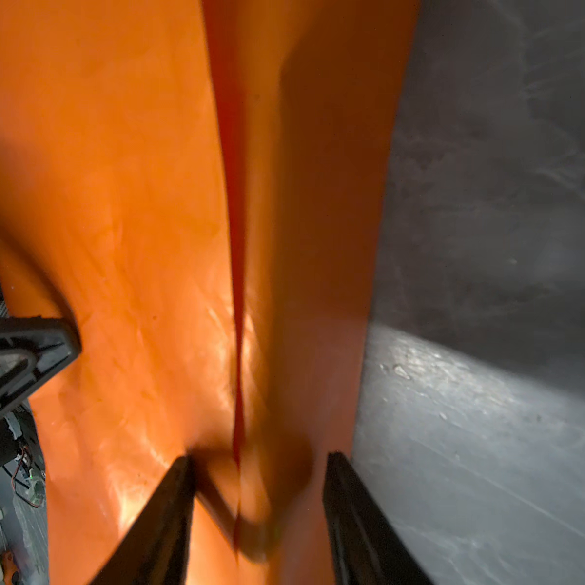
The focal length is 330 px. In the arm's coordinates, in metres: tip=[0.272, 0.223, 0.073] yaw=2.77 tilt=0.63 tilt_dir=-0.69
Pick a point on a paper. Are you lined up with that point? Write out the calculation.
Paper: at (99, 202)
Spot straight below the gripper: (256, 468)
Offset right in the picture ≈ -0.042 m
Offset up in the picture ≈ 0.069 m
Picture right, in the arm's axes = (cos(yaw), sin(yaw)) = (cos(2.77), sin(2.77)) = (-0.932, 0.363)
Picture up, in the arm's axes = (-sin(yaw), cos(yaw)) = (-0.363, -0.932)
Move = offset right × picture right + offset up × picture up = -0.042 × (-0.932, 0.363) + 0.069 × (-0.363, -0.932) = (0.014, -0.080) m
Goal = tip + move = (0.272, 0.223) + (0.014, -0.080) = (0.286, 0.143) m
Length of the move = √(0.014² + (-0.080)²) = 0.081 m
Lined up (within 0.02 m)? 0.081 ≥ 0.02, so no
